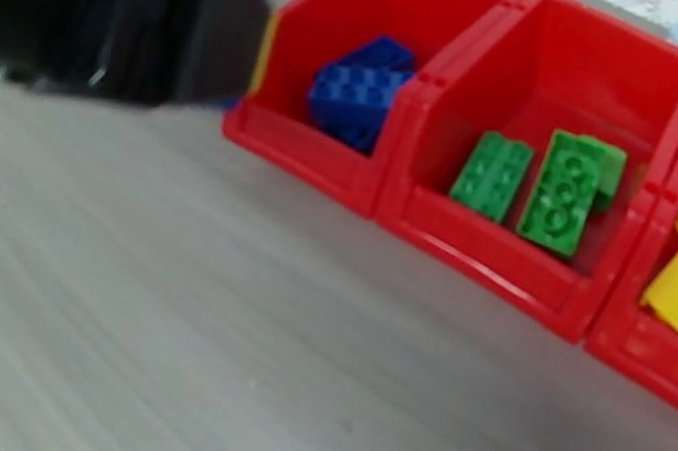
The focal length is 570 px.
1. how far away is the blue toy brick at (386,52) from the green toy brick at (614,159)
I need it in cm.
about 16.7 centimeters
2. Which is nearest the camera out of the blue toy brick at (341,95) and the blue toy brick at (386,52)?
the blue toy brick at (341,95)
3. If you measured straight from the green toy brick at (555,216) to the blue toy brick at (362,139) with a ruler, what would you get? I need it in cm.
about 12.2 centimeters
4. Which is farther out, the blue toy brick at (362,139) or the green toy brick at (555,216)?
the blue toy brick
